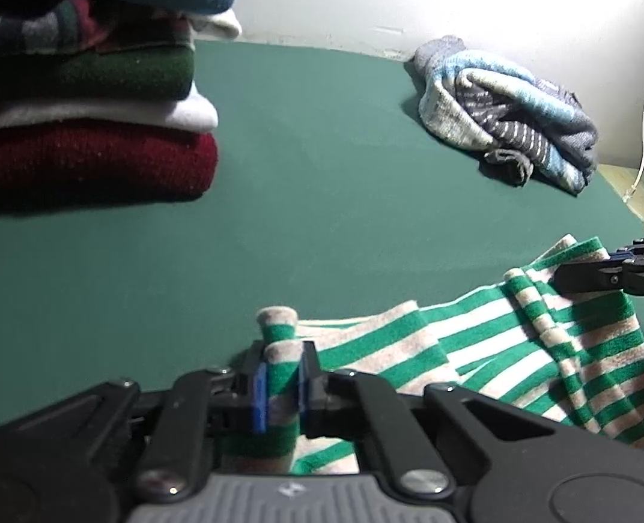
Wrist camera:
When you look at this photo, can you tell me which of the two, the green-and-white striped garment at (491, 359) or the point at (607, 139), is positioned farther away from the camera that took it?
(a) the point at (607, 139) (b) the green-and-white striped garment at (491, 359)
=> a
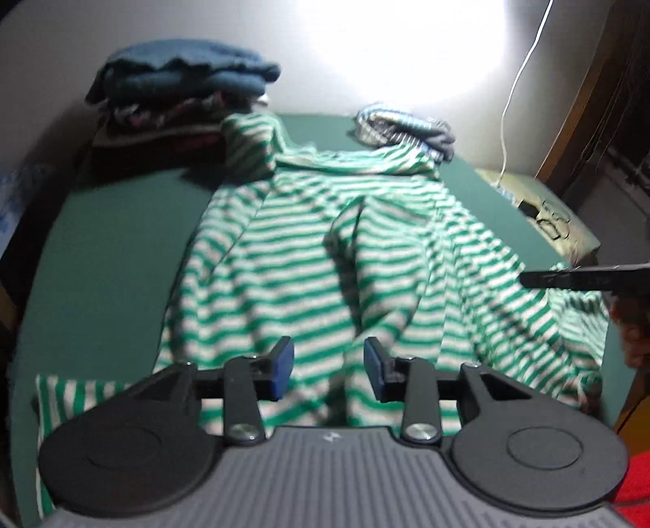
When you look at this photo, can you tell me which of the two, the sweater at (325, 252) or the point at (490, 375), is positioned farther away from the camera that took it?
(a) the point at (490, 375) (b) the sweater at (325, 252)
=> b
